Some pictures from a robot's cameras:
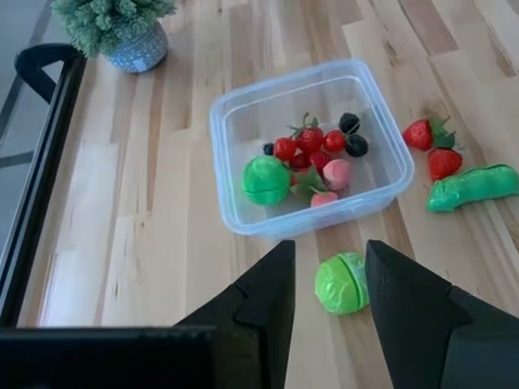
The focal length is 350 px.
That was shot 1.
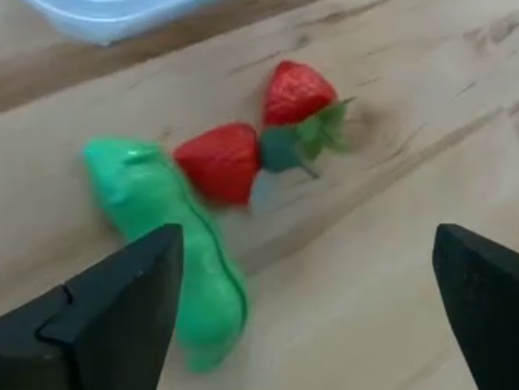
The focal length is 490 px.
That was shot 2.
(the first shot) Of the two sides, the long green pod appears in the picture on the right.
